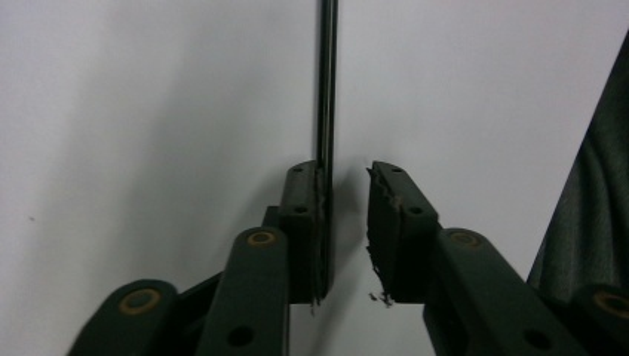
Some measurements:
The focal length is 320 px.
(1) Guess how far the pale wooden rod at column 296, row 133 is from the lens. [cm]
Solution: I can't find the pale wooden rod in this picture.
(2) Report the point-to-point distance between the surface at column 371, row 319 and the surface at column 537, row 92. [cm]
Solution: About 10.2 cm, straight-line.
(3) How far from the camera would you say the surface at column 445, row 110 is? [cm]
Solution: Looks like 11.3 cm.
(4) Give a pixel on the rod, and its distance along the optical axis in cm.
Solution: column 327, row 89, 10.9 cm
